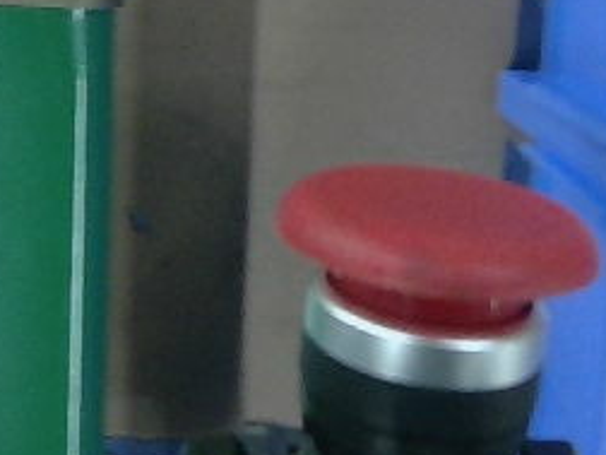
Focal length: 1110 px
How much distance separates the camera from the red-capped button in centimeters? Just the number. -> 12.8
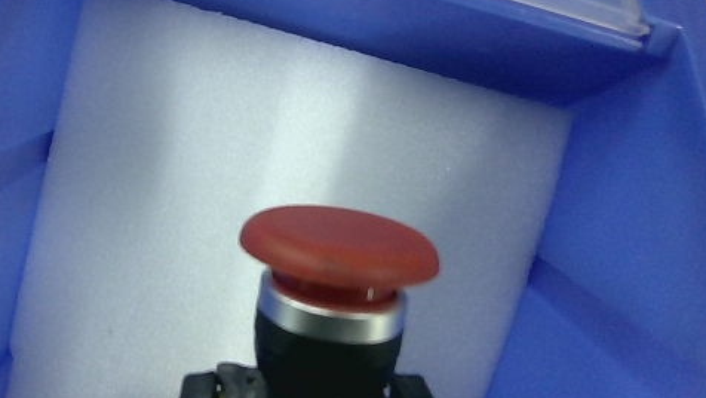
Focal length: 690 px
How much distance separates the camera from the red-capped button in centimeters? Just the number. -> 12.5
